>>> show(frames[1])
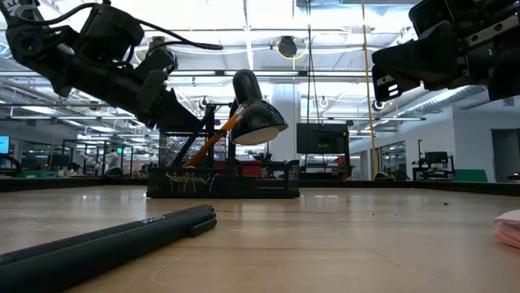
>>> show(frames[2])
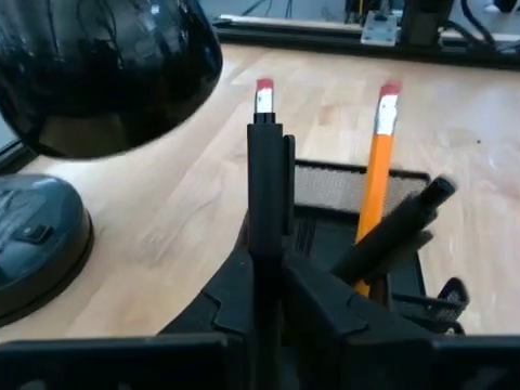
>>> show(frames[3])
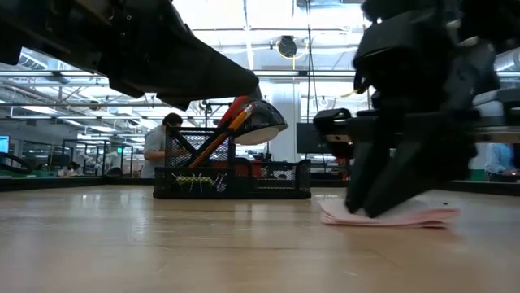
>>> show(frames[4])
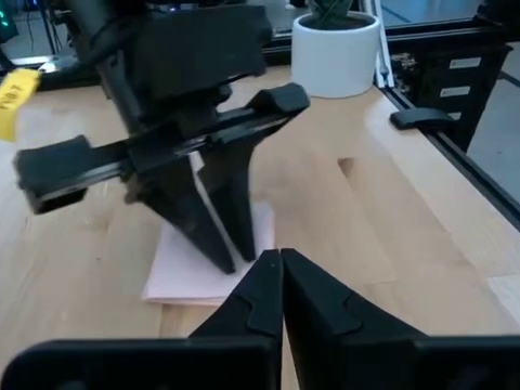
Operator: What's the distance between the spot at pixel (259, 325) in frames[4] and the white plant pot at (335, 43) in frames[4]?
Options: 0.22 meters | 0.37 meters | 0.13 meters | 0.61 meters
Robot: 0.37 meters
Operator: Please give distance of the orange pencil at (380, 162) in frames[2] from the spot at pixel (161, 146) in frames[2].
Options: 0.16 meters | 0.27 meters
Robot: 0.27 meters
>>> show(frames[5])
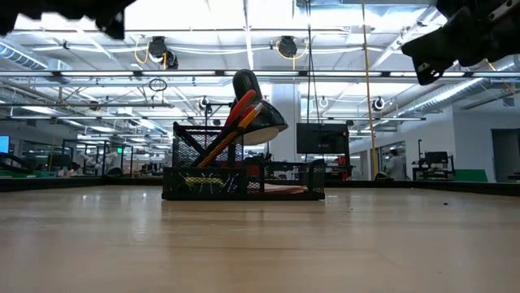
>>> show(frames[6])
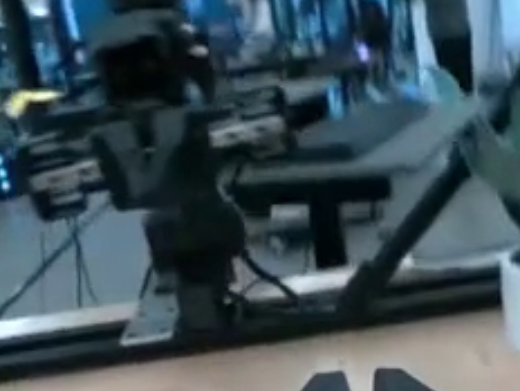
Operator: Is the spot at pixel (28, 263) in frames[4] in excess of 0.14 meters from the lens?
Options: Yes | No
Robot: Yes
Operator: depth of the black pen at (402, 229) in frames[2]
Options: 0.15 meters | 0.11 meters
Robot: 0.11 meters
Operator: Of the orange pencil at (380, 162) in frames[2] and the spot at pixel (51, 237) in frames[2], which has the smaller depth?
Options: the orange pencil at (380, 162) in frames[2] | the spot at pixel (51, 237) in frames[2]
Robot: the orange pencil at (380, 162) in frames[2]
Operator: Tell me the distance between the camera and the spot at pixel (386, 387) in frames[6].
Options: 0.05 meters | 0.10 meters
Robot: 0.10 meters
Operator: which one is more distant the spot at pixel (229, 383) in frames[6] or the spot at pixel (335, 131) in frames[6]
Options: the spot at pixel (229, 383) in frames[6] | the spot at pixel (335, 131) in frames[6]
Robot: the spot at pixel (335, 131) in frames[6]
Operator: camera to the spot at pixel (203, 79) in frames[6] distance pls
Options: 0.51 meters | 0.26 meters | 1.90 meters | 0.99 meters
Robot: 0.51 meters
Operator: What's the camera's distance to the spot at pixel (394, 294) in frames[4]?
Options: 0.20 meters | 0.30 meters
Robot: 0.20 meters
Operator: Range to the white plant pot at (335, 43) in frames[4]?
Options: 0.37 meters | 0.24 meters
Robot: 0.37 meters
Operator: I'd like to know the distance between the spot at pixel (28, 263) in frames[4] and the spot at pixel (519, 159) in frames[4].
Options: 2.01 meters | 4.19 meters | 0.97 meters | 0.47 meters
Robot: 2.01 meters
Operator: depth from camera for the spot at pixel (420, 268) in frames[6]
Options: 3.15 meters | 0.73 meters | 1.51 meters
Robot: 0.73 meters
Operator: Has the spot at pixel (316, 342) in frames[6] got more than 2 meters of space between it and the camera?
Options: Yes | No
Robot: No
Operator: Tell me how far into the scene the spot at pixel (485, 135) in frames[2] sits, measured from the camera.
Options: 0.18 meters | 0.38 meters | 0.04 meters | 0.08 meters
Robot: 0.38 meters
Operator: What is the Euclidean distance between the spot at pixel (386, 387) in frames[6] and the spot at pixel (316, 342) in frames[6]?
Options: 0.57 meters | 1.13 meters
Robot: 0.57 meters
